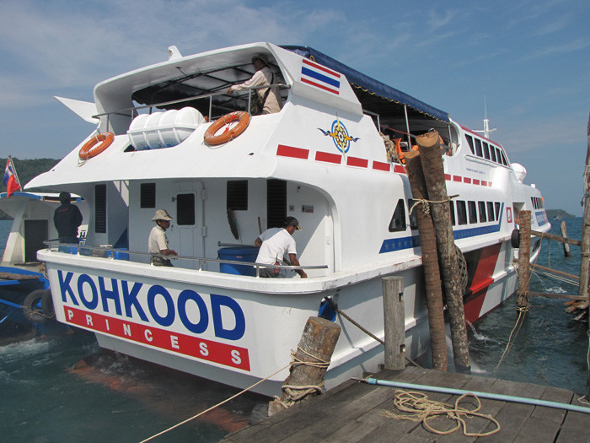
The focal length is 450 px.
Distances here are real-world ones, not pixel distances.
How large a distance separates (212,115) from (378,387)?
6.07 meters

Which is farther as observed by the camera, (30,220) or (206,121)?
(30,220)

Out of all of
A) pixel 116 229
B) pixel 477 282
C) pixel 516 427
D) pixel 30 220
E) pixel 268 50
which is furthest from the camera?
pixel 30 220

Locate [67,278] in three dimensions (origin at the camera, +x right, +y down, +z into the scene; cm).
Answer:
(-321, 81, 635)

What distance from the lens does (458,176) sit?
8859 millimetres

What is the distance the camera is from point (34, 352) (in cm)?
823

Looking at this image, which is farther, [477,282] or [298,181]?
[477,282]

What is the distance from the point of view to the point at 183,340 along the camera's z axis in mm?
5090

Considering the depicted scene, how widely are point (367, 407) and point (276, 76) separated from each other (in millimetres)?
4482

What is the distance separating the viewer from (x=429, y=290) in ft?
20.3

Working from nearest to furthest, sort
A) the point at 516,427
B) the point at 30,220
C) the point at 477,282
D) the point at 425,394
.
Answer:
the point at 516,427
the point at 425,394
the point at 477,282
the point at 30,220

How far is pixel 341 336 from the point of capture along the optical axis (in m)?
5.06

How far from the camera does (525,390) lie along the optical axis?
398 centimetres

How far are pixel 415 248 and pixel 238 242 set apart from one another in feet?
8.82

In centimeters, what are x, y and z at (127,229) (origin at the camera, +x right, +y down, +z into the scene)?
(-277, 14, 749)

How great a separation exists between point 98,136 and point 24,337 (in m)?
5.19

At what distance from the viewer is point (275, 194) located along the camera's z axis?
5602 millimetres

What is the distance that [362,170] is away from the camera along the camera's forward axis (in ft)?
19.5

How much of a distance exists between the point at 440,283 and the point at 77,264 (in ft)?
16.1

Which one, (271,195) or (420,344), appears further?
(420,344)

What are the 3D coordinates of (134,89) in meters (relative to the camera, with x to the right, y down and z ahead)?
(-2.48, -2.03, 6.98)

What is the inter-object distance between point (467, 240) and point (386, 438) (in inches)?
238

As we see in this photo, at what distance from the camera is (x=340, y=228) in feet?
16.9
